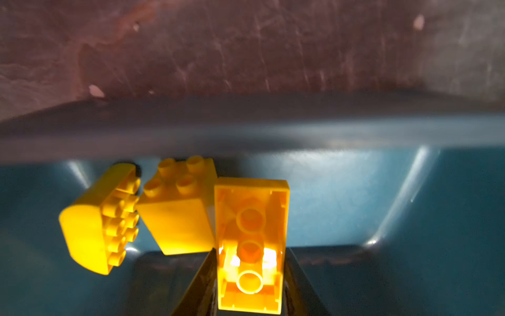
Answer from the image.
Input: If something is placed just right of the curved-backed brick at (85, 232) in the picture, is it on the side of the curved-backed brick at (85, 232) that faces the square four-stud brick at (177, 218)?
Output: yes
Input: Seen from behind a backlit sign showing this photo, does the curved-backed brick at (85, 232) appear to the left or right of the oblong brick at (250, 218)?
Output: right
